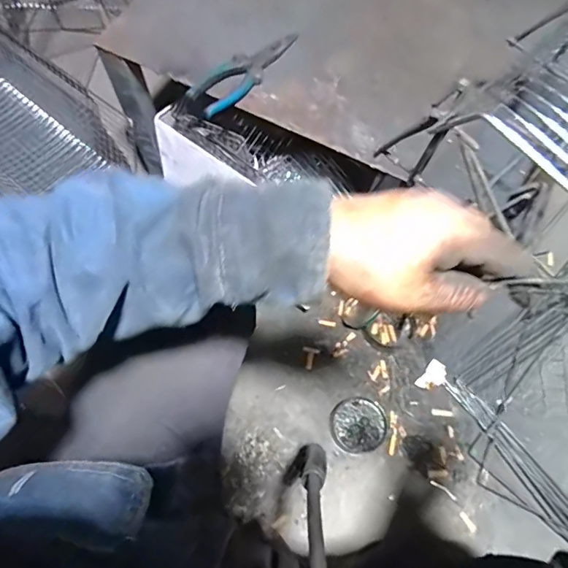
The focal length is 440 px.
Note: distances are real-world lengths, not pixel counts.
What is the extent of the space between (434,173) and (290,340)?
0.418 meters

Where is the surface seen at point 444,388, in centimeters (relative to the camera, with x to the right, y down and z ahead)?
(30.2, 19.6, 83.7)

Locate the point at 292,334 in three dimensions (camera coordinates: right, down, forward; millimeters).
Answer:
(16, 98, 855)

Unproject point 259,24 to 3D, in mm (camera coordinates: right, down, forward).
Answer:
(-37, -391, 670)

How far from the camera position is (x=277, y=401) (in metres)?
0.828

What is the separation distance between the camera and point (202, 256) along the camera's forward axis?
23.4 centimetres

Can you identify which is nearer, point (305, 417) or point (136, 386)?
point (136, 386)

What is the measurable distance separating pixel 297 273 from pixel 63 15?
1.221m

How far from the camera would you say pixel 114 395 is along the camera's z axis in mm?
392

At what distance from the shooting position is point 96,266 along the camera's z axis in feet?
0.759

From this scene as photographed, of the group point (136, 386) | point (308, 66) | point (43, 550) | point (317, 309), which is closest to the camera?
point (43, 550)

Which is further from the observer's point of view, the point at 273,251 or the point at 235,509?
the point at 235,509

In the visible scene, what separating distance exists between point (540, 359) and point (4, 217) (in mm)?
910

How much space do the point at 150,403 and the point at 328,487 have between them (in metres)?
0.474

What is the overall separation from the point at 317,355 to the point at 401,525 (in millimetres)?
318

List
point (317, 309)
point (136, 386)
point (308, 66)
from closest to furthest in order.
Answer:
1. point (136, 386)
2. point (308, 66)
3. point (317, 309)

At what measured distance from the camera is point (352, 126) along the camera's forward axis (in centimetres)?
59.4

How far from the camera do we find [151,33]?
63.8 cm

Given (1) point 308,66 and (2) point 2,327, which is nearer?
(2) point 2,327

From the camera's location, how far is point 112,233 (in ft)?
0.743

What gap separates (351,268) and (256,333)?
0.628 m

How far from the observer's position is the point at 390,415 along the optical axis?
0.809 m

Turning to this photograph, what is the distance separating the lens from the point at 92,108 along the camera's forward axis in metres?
0.626
